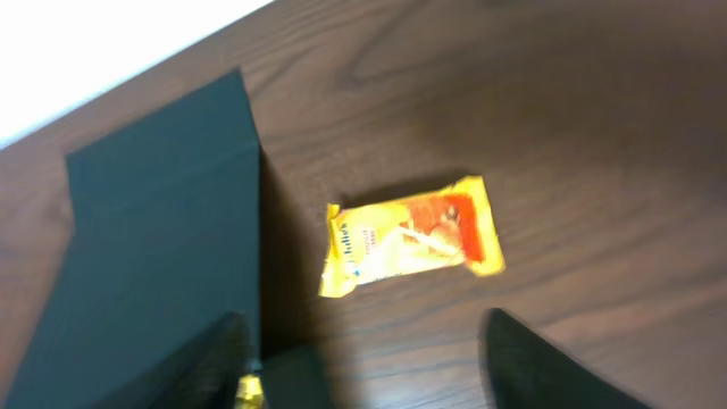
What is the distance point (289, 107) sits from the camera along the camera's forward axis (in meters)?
0.314

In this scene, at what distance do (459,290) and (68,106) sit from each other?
42.3 cm

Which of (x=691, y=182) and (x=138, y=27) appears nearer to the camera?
(x=691, y=182)

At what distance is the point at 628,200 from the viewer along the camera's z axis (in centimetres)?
24.2

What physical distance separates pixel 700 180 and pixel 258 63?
0.343 m

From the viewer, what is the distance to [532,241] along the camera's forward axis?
0.251 meters

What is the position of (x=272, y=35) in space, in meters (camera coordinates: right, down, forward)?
(-0.080, -0.151, 0.332)

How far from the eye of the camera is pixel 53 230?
35.0cm

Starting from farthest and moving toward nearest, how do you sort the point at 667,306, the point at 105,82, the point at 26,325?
1. the point at 105,82
2. the point at 26,325
3. the point at 667,306

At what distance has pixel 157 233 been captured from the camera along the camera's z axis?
0.311m

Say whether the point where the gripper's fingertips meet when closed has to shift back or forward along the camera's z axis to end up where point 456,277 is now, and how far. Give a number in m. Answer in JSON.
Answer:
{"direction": "forward", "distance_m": 0.164}

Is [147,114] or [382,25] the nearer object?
[382,25]

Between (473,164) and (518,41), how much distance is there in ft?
0.335

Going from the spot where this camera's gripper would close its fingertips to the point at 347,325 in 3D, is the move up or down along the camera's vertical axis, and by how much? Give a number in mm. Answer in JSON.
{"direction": "down", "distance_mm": 55}

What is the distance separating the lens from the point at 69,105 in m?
0.379

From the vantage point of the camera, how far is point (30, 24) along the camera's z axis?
30.9 cm

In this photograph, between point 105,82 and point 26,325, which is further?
point 105,82

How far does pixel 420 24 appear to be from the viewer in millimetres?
300

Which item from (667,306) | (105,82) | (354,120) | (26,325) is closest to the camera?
(667,306)

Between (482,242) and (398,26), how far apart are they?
19.0 cm

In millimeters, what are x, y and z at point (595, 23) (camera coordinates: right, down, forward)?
(172, -131, 267)

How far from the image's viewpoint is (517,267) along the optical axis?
25.0 centimetres

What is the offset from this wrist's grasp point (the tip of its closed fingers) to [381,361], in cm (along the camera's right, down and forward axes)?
(1.5, 7.8, 16.5)

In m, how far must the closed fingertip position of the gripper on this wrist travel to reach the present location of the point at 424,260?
0.153

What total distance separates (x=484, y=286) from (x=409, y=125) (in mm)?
131

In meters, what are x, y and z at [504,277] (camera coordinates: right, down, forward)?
(0.099, 0.051, 0.251)

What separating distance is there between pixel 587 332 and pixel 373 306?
141 millimetres
